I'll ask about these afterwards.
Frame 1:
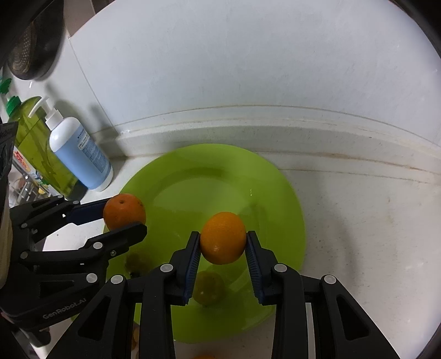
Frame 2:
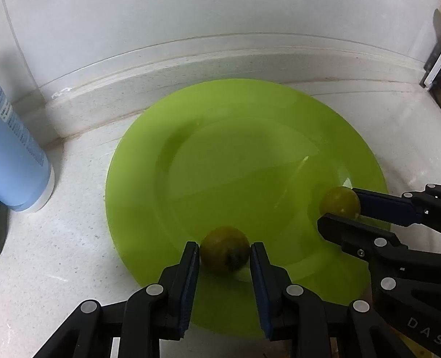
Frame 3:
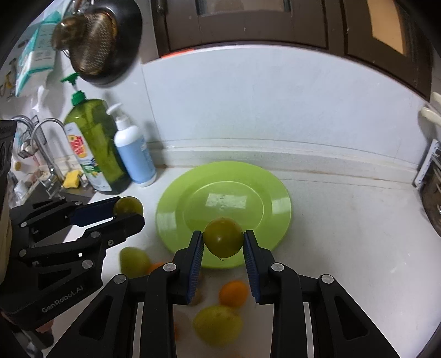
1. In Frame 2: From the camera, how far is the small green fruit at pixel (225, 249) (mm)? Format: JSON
{"estimate_mm": 110}
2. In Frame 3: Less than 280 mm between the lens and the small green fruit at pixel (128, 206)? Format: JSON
{"estimate": true}
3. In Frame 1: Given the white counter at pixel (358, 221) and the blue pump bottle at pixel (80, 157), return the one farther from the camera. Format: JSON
{"estimate": "blue pump bottle"}
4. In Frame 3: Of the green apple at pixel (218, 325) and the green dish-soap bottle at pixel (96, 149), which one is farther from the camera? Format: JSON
{"estimate": "green dish-soap bottle"}
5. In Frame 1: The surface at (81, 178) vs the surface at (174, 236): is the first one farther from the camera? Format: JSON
{"estimate": true}
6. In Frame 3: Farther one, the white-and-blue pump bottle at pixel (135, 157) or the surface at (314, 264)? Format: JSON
{"estimate": "white-and-blue pump bottle at pixel (135, 157)"}
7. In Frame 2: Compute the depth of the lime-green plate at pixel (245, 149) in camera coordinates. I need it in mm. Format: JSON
{"estimate_mm": 181}
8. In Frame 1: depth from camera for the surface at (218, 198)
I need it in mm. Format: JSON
{"estimate_mm": 185}
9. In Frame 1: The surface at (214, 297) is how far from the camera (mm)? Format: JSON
{"estimate_mm": 112}
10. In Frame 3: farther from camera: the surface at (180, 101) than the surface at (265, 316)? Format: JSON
{"estimate": true}
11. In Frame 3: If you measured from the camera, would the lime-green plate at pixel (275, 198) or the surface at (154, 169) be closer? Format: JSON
{"estimate": "lime-green plate at pixel (275, 198)"}
